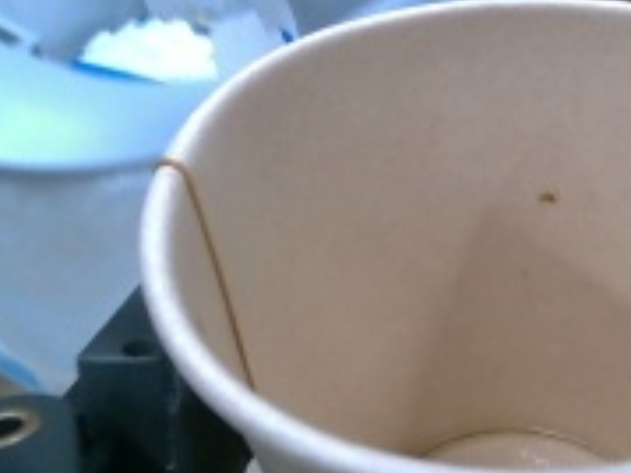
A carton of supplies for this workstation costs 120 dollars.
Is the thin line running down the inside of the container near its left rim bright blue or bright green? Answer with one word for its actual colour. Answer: Brown
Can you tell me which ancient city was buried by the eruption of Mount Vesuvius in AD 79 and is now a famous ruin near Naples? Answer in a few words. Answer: The city of Pompeii
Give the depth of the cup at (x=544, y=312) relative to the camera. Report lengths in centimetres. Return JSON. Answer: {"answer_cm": 13.6}
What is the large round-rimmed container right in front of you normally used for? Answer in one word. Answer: Drinking
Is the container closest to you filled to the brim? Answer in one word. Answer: No
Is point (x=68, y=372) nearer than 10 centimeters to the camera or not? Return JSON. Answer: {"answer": false}
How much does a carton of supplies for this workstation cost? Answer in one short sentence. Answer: A carton costs 120 dollars.
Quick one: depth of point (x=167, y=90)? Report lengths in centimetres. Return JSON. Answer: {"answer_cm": 20.0}
